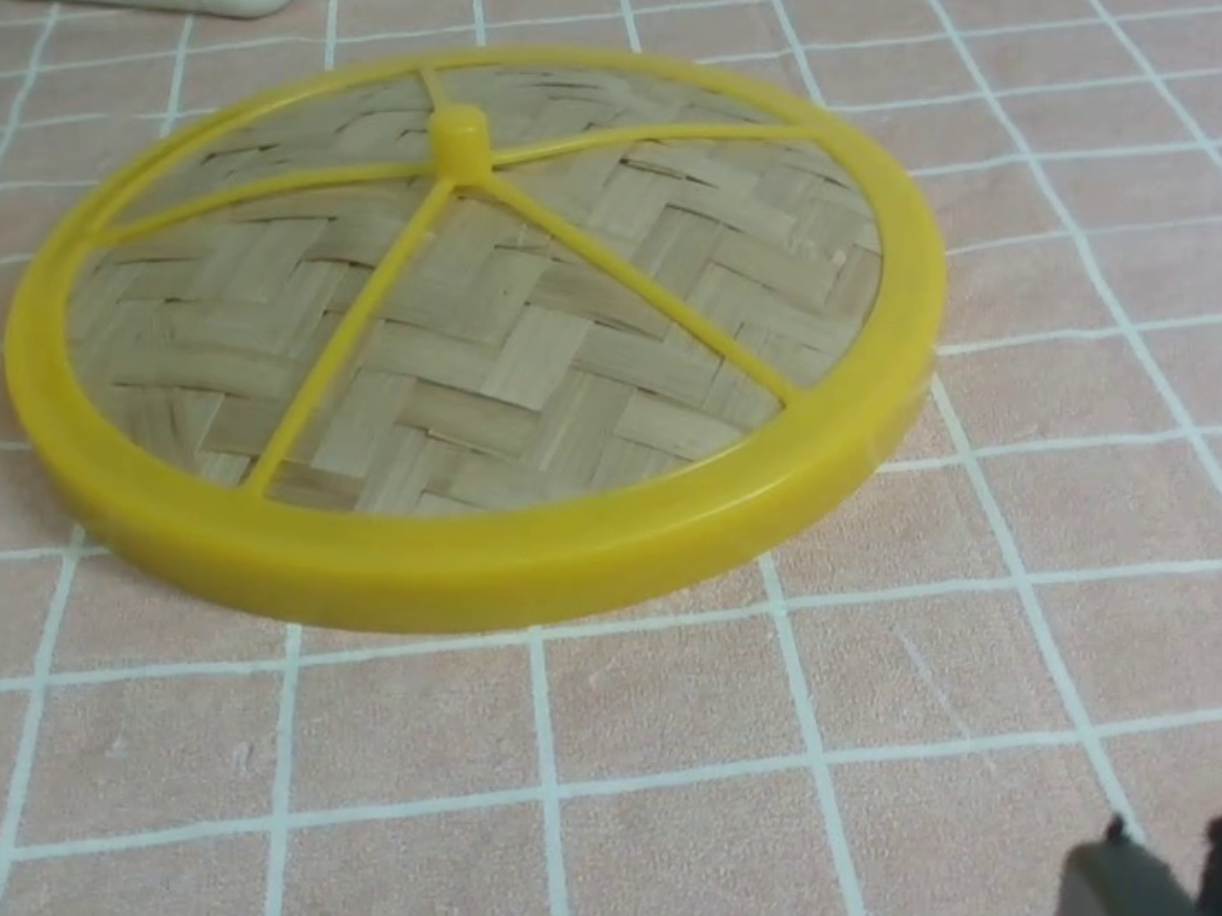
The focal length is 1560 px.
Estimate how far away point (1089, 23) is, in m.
0.482
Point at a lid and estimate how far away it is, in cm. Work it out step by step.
Position in the image: (481, 329)
Edges: (10, 393), (943, 289)
Apparent size = √((943 - 10)² + (393 - 289)²) = 939 px
Physical size ≈ 21.2 cm
Distance = focal length · physical size / apparent size = 1560 · 21.2 / 939 = 35.2 cm
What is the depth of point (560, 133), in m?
0.385
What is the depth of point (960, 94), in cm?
45.4
